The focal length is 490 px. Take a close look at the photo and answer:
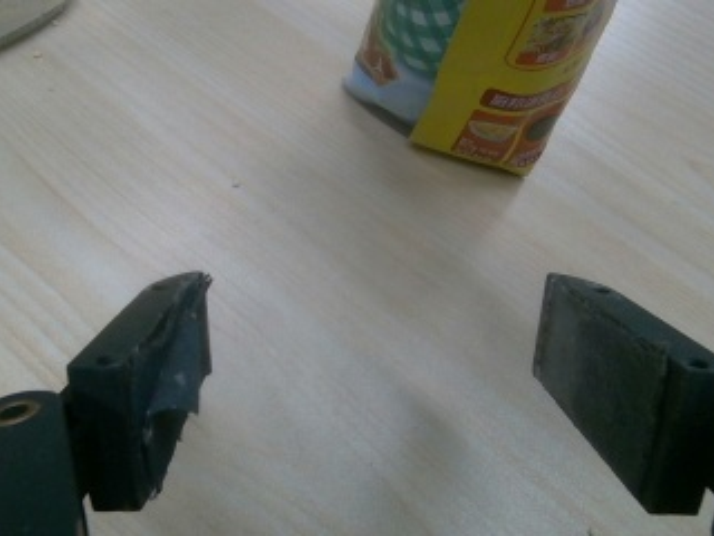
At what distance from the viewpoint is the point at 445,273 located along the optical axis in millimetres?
156

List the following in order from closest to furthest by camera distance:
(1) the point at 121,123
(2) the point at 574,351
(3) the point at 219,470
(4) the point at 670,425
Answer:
(4) the point at 670,425, (2) the point at 574,351, (3) the point at 219,470, (1) the point at 121,123

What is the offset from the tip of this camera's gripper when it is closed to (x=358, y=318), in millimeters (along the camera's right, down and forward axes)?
(-2, 6, 29)

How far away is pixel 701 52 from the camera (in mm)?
256

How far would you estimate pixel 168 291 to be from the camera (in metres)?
0.082

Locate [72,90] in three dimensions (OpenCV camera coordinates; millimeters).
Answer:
(-100, -62, 163)

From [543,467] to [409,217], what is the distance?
8.3 cm

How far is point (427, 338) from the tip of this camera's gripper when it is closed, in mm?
37

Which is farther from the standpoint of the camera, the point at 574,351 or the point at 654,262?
the point at 654,262

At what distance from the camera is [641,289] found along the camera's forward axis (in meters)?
0.165

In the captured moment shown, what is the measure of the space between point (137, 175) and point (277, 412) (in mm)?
88

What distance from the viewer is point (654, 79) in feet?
0.772

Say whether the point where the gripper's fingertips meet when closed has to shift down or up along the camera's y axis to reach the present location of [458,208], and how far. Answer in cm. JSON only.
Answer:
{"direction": "up", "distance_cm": 2.9}

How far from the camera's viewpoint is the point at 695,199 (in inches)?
7.64

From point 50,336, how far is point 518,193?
0.513 feet

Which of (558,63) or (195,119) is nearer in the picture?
(558,63)

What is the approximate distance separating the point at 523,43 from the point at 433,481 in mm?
111

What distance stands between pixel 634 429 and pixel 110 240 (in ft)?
0.441

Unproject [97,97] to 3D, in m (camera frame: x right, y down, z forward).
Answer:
(-0.091, -0.060, 0.163)

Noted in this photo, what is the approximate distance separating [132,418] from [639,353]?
72 millimetres

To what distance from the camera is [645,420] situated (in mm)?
73

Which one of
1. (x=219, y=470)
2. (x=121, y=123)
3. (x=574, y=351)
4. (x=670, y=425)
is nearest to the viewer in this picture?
(x=670, y=425)

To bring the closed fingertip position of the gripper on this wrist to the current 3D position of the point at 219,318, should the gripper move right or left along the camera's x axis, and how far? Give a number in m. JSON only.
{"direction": "left", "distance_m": 0.040}

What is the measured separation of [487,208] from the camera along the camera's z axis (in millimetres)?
172

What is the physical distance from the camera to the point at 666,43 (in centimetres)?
25.6

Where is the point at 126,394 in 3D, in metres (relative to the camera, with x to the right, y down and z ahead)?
(-0.029, 0.016, 0.058)
